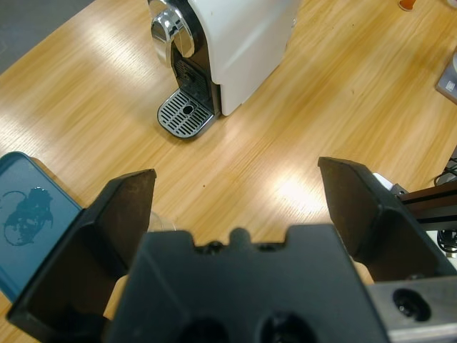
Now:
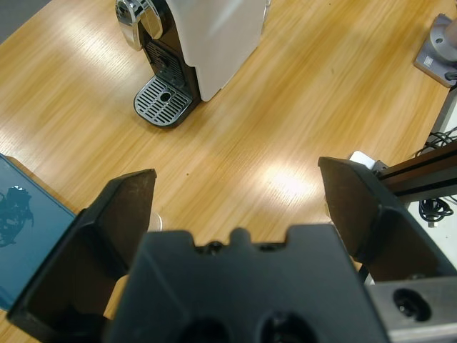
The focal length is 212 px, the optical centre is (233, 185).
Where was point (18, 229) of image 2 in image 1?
[38, 229]
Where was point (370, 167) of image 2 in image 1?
[388, 190]
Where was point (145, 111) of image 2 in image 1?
[167, 123]
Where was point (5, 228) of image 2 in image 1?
[24, 227]
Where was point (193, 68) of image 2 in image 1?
[219, 85]
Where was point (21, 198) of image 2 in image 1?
[42, 199]
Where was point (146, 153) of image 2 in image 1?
[165, 162]
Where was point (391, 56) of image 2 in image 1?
[413, 79]
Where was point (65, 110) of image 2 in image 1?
[91, 116]
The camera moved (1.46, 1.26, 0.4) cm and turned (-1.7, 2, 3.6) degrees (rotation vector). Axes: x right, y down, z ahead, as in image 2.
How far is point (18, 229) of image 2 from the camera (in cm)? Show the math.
In image 1: (38, 229)
Lens distortion: too large to triangulate
Depth ≈ 33.0 cm
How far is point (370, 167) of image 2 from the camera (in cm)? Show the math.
In image 1: (388, 190)
Lens distortion: small
Without the rotation = (388, 190) rotated by (1.7, -2, -3.6) degrees = (377, 174)
Disparity in x = 377 − 370 = 7 px, too small to triangulate
Depth ≈ 38.1 cm
